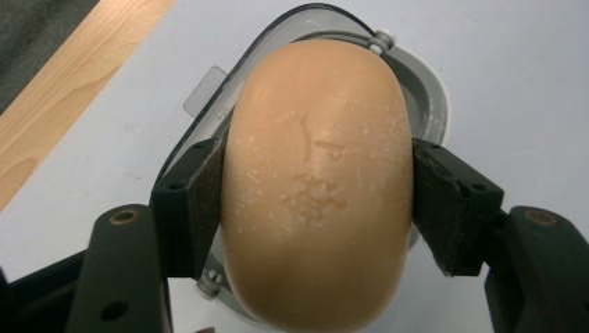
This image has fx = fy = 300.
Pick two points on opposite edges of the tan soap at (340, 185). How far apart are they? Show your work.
True span ≈ 5.6 cm
Edges: (222, 185), (411, 185)
Apparent span = 411 - 222 = 189 px
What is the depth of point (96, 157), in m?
0.179
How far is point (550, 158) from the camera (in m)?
0.161
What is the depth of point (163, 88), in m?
0.182
